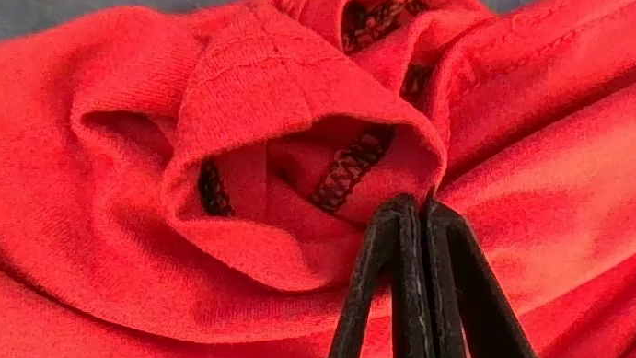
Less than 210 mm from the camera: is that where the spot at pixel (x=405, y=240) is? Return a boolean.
True
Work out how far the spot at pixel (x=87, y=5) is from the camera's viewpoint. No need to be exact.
133 mm.
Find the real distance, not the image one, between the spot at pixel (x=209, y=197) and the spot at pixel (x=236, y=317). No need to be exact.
25 mm.
